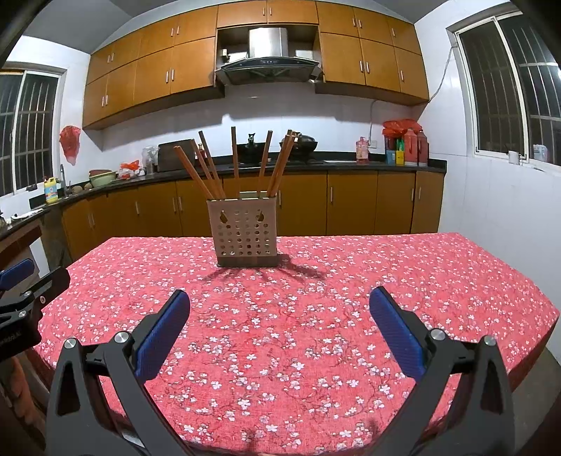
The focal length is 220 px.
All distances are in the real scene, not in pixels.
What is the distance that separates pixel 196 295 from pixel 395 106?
2.496 m

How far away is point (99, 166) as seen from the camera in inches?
74.44

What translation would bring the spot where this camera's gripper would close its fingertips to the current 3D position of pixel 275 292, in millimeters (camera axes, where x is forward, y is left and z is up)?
(224, 9, -72)

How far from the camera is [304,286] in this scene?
36.6 centimetres

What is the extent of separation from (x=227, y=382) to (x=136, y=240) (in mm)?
566

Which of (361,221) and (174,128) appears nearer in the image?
(361,221)

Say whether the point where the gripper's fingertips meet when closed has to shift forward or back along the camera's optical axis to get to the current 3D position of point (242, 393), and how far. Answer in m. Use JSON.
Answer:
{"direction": "forward", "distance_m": 0.045}

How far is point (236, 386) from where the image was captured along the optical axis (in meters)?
0.183

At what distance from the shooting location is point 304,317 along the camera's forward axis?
0.290 meters

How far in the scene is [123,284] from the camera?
350 millimetres

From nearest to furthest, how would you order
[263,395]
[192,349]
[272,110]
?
[263,395] < [192,349] < [272,110]

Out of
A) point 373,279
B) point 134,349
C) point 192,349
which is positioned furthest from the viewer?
point 373,279

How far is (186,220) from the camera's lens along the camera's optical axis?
5.167 feet

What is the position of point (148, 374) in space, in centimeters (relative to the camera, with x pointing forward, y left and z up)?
(5.8, 5.2, -5.7)

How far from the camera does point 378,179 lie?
5.022ft

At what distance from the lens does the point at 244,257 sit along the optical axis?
1.421 feet

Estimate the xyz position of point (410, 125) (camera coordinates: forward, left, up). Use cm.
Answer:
(169.6, -129.6, 102.0)

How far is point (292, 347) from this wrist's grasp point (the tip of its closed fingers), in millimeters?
156

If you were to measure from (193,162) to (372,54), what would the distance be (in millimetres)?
2003

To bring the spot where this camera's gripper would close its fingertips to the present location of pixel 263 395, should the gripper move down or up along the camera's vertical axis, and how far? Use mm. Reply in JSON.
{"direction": "down", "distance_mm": 135}

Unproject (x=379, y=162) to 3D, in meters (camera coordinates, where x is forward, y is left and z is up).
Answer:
(1.839, -0.943, 0.623)

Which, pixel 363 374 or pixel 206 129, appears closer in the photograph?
pixel 363 374

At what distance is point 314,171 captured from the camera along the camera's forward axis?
150.5 centimetres

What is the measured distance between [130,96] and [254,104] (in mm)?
1237

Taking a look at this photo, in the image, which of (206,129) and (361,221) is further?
(206,129)

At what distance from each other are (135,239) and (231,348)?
1.769ft

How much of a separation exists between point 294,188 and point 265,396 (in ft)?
4.730
